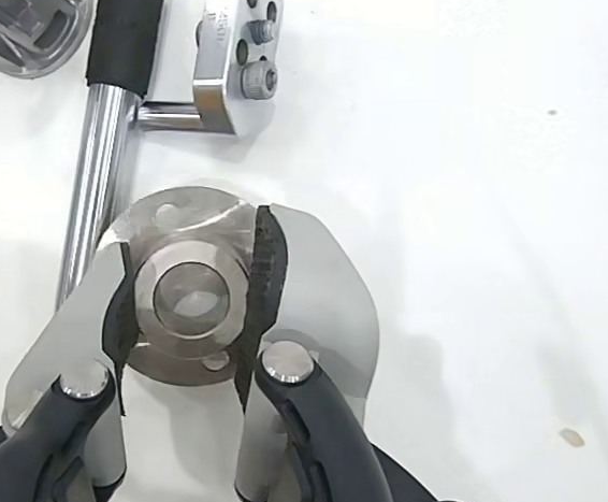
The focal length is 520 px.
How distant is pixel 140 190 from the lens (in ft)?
0.509

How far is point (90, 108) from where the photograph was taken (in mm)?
142

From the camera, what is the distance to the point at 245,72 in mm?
136

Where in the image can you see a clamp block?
(239, 47)

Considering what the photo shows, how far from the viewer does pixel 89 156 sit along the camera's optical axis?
0.468 feet

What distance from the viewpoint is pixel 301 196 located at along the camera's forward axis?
0.493ft

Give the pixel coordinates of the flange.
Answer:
[173, 215]

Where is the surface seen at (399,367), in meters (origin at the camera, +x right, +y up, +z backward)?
(0.024, -0.032, -0.149)

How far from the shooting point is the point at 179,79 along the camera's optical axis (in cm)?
15.2

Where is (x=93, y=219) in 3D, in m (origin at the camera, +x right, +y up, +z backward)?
(-0.064, 0.009, -0.144)

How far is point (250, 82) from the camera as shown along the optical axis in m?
0.136

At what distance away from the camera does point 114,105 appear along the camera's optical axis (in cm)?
14.2
